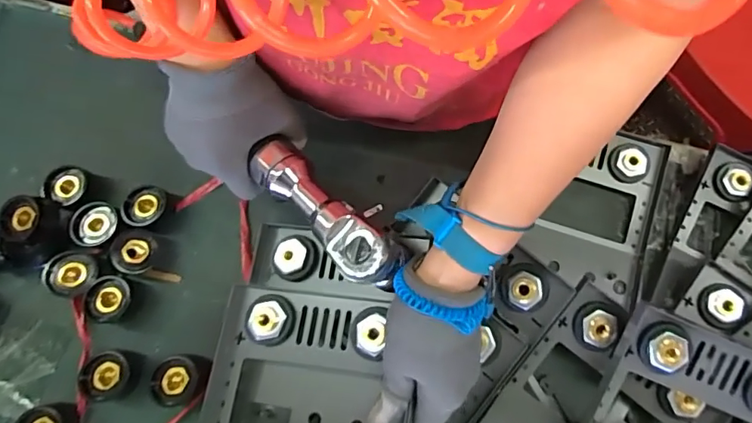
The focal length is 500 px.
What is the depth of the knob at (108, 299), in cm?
42.4
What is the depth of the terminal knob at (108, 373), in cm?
40.5
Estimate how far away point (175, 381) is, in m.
0.391
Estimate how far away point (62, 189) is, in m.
0.438
